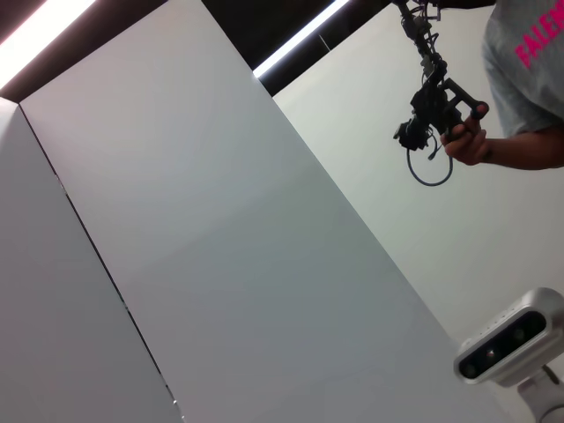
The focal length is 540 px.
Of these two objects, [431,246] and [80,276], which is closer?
[80,276]

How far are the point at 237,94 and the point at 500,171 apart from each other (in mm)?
2018

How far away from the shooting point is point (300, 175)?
94.6 centimetres

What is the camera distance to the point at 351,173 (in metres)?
3.12

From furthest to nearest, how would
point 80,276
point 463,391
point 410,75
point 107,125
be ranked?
point 410,75 > point 107,125 > point 80,276 > point 463,391

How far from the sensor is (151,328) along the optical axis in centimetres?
95.3

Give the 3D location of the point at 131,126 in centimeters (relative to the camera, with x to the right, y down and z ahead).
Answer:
(-28.1, -17.0, 104.9)

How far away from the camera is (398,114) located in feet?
10.01

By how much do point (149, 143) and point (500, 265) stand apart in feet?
6.59

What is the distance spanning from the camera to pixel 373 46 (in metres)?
3.30

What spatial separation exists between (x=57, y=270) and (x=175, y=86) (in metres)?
0.41

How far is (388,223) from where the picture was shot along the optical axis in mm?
2907

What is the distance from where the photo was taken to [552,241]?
244.0 centimetres

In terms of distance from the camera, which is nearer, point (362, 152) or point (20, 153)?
point (20, 153)

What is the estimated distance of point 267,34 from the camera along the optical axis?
4412mm

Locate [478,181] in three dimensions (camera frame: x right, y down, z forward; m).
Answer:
(1.011, -0.160, 2.698)

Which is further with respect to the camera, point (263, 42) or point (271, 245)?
point (263, 42)

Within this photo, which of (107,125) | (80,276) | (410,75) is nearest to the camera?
(80,276)

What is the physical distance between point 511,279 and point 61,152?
210.1 centimetres

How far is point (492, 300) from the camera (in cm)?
249.9

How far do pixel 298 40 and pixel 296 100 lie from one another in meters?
0.59

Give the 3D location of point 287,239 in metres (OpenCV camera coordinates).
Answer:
(0.020, 0.044, 0.925)

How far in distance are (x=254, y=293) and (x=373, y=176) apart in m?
2.22
